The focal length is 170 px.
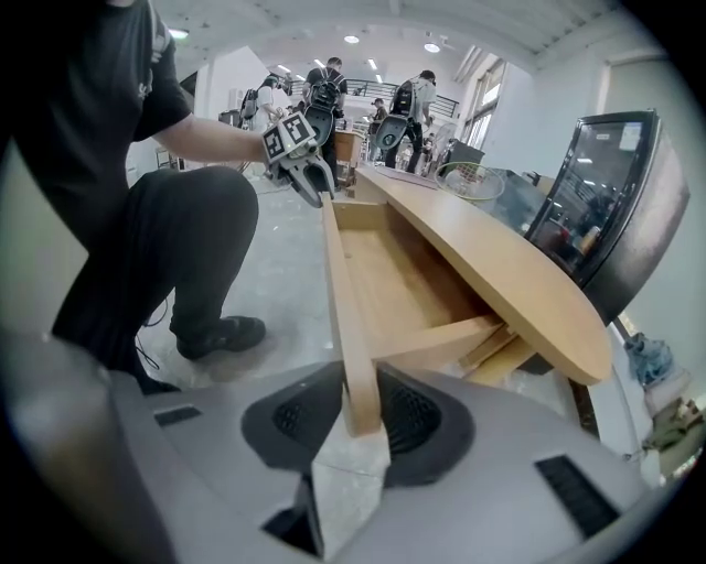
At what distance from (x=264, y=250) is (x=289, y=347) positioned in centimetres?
60.9

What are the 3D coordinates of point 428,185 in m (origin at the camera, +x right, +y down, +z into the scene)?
(0.301, -0.402, 0.625)

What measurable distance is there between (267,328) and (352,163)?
7.791 feet

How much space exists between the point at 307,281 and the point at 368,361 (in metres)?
0.69

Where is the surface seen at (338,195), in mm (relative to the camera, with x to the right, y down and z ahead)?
(-253, -1032, 1904)

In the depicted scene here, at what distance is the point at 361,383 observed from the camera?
9.2 cm

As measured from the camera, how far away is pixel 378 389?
0.09 m

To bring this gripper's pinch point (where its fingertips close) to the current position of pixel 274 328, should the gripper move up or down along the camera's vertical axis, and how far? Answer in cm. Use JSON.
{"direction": "down", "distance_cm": 12.5}

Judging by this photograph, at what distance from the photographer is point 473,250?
0.18m

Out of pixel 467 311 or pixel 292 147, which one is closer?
pixel 467 311

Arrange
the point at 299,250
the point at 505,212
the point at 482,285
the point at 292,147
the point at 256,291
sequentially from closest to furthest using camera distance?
the point at 482,285 → the point at 292,147 → the point at 256,291 → the point at 299,250 → the point at 505,212

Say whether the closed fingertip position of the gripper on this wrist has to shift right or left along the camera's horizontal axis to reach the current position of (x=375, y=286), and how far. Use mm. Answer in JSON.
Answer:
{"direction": "right", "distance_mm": 30}

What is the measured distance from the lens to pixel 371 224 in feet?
1.20

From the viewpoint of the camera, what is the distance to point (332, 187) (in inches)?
13.94

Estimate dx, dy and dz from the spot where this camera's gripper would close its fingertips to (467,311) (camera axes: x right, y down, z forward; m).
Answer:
(0.162, -0.007, 0.102)

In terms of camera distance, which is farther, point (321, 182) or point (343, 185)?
point (343, 185)

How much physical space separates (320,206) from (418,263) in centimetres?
23.4

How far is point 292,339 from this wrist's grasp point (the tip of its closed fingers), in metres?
0.49

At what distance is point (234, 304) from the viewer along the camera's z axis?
56.6 centimetres

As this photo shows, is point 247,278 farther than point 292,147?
Yes

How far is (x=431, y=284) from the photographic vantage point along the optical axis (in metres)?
0.24

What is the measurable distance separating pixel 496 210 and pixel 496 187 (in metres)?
0.21

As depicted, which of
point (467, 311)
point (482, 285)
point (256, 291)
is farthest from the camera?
point (256, 291)

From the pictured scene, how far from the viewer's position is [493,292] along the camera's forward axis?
12.3 cm

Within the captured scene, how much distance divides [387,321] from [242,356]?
1.684 feet

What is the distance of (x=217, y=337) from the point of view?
1.221ft

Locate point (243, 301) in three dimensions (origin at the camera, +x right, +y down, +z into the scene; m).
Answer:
(-0.467, 0.091, 0.586)
